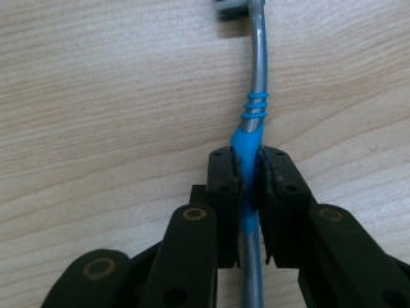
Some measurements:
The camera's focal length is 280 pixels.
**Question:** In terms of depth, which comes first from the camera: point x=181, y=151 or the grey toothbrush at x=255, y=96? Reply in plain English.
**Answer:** The nearer to the camera, of point x=181, y=151 and the grey toothbrush at x=255, y=96, is the grey toothbrush at x=255, y=96.

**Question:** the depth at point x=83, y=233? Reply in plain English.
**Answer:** Along the camera's viewing axis, point x=83, y=233 is 12.0 centimetres out.

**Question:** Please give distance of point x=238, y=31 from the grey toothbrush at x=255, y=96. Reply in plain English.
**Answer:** Taking depth into account, point x=238, y=31 and the grey toothbrush at x=255, y=96 are 3.7 centimetres apart.

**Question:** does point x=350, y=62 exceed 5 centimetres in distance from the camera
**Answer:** yes

